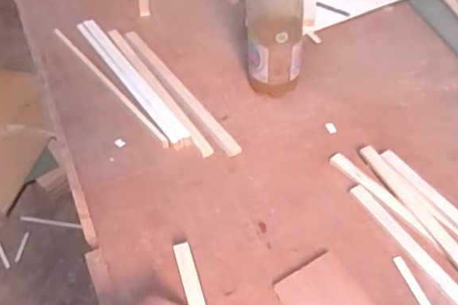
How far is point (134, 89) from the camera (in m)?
0.80
